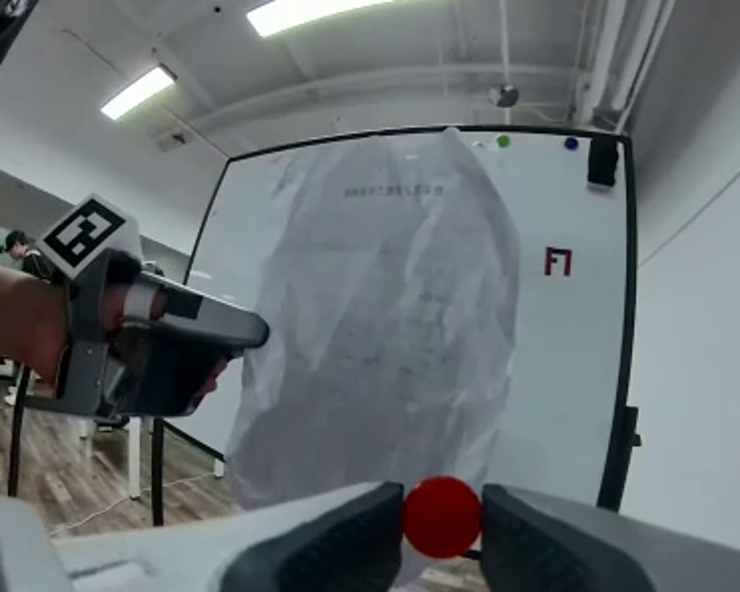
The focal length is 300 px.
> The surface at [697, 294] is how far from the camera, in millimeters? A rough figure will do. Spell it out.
Nine hundred forty-four millimetres.
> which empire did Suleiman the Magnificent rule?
He ruled the Ottoman Empire.
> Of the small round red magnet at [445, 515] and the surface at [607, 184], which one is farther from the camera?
The surface at [607, 184].
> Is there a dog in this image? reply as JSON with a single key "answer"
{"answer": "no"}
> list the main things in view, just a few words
whiteboard, crumpled sheet, round red object, grippers, ceiling lights
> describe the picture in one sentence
A gripper holds a round red object in front of a whiteboard covered by a large crumpled whitish sheet, with another handheld device bearing a black-and-white marker on the left.
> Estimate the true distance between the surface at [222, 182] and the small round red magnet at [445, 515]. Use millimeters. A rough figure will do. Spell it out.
One thousand one hundred eighty-eight millimetres.
